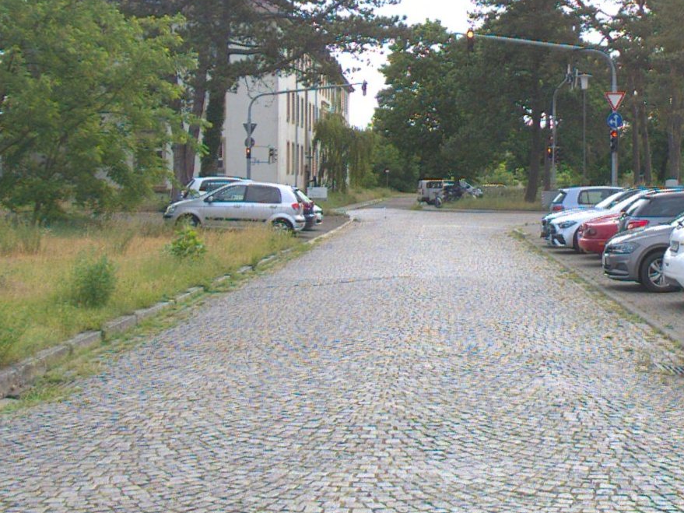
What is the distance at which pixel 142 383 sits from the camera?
1051cm

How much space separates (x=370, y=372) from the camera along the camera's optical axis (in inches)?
413

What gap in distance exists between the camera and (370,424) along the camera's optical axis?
26.3ft

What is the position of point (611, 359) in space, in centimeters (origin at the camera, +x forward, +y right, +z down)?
(1161, 251, 92)

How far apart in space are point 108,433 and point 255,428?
95 centimetres

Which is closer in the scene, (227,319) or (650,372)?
(650,372)

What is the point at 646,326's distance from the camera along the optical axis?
14.6 meters

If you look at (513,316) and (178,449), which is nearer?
(178,449)

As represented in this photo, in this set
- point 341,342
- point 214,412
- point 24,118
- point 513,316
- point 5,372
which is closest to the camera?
point 214,412

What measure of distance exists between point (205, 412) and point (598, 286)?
40.4ft

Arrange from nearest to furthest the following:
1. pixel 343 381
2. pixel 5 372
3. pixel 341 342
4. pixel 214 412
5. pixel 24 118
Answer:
pixel 214 412 < pixel 343 381 < pixel 5 372 < pixel 341 342 < pixel 24 118

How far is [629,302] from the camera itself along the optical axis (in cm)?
1730

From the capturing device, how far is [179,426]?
8.33 meters

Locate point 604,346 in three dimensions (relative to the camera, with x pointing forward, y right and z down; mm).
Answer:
(12360, 2595, 856)

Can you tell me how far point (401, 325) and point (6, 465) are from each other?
6700 millimetres

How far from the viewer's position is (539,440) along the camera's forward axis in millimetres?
7743

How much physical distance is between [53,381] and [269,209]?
2306 centimetres

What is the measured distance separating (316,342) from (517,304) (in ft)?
15.1

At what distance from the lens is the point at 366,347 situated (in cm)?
1213

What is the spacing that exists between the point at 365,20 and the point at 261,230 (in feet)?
76.3

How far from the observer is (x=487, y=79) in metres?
75.1

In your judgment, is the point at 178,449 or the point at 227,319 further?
the point at 227,319

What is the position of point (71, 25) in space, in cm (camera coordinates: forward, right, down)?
(3334, -700, -574)
